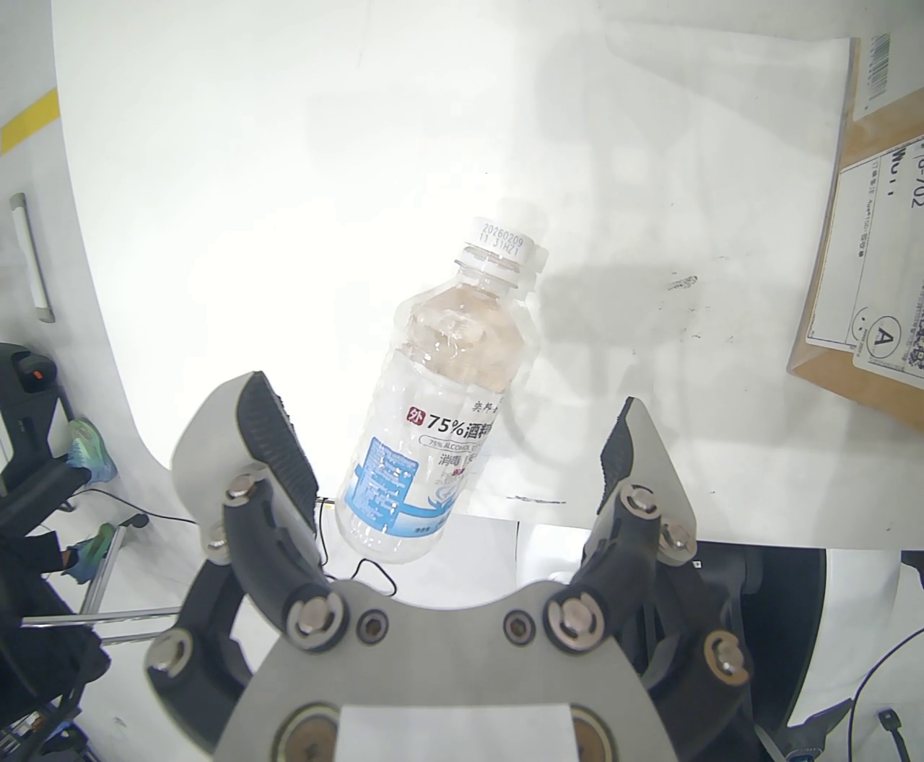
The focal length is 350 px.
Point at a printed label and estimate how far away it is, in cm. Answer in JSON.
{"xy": [428, 427], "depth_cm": 15.4}
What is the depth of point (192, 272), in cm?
24.0
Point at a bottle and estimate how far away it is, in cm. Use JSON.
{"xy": [447, 340], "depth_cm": 15.3}
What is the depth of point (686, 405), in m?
0.179
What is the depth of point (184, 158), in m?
0.216
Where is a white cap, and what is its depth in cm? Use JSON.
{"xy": [495, 250], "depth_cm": 17.0}
